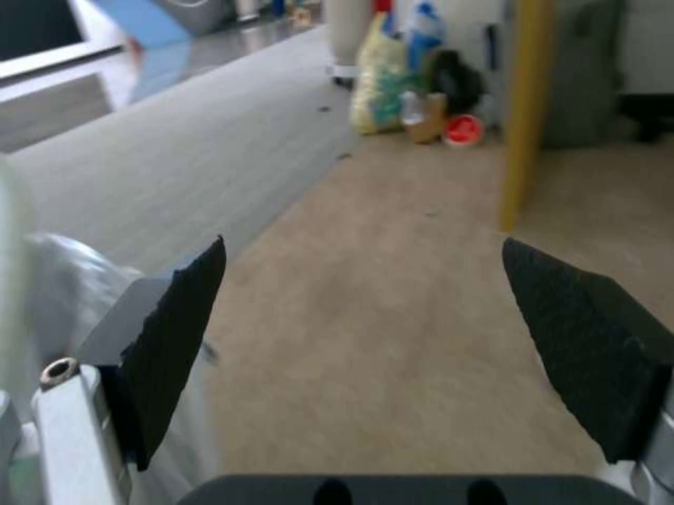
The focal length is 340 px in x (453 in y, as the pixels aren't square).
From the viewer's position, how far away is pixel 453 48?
122.8cm

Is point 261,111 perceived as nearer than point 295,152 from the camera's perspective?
No

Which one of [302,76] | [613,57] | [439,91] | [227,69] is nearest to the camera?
[613,57]

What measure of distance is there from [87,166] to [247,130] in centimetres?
78.8

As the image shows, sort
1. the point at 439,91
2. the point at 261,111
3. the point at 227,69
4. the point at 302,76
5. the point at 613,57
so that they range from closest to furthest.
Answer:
the point at 613,57 < the point at 439,91 < the point at 261,111 < the point at 302,76 < the point at 227,69

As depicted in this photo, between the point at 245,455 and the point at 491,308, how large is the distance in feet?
1.48

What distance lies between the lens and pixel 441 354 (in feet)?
1.84

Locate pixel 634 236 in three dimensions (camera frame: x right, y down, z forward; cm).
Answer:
(59.8, -2.5, 67.8)

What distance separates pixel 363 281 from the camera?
72.1 centimetres

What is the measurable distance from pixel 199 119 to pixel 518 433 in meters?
1.94

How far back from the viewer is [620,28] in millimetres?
891

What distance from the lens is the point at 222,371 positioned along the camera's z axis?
2.003 feet

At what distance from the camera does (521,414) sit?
1.537 feet

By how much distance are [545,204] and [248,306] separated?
0.71m

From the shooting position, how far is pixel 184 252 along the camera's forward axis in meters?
0.93

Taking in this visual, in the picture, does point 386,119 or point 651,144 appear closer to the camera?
point 651,144

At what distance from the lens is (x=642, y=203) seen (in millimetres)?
749

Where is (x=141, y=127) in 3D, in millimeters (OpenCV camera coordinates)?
(-1183, -565, 2023)

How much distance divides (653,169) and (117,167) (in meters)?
1.93

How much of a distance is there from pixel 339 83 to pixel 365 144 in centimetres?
79.2

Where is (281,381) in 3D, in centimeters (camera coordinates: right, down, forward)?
(-9.7, 16.4, 57.6)

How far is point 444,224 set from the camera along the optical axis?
0.82 meters

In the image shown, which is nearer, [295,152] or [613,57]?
[613,57]
